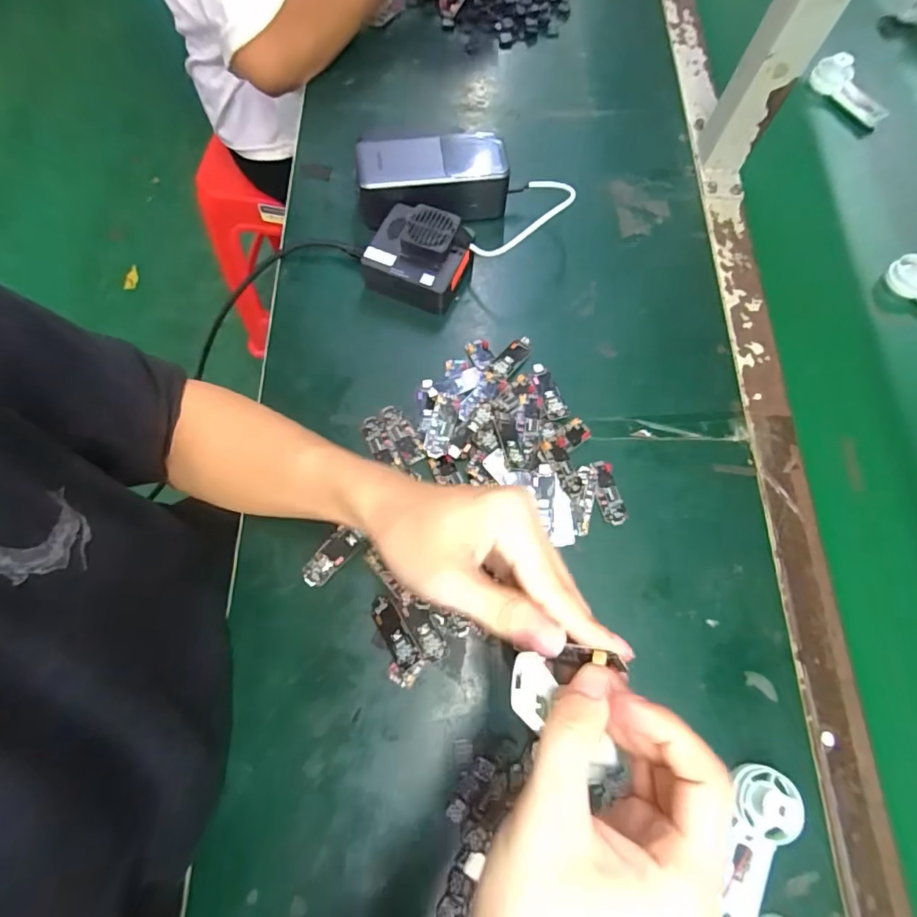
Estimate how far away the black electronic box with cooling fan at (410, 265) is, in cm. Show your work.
Edge pixels: (372, 237), (468, 275)
Real size ≈ 8.8 cm
Apparent size = sqrt((468 - 372)^2 + (275 - 237)^2) = 103 px
Focal length ≈ 510 px
Distance from the camera = focal length * real size / apparent size = 510 * 8.8 / 103 = 43.6 cm
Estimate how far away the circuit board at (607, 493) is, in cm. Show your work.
Edge pixels: (595, 463), (618, 525)
Real size ≈ 5.2 cm
Apparent size = sqrt((618 - 595)^2 + (525 - 463)^2) = 66 px
Distance from the camera = focal length * real size / apparent size = 510 * 5.2 / 66 = 40.2 cm
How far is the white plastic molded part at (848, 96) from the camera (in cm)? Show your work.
Edge pixels: (819, 60), (882, 120)
Real size ≈ 9.3 cm
Apparent size = sqrt((882 - 819)^2 + (120 - 60)^2) = 87 px
Distance from the camera = focal length * real size / apparent size = 510 * 9.3 / 87 = 54.5 cm
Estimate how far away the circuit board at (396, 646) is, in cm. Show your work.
Edge pixels: (384, 595), (410, 687)
Real size ≈ 6.6 cm
Apparent size = sqrt((410 - 384)^2 + (687 - 595)^2) = 96 px
Distance from the camera = focal length * real size / apparent size = 510 * 6.6 / 96 = 35.1 cm
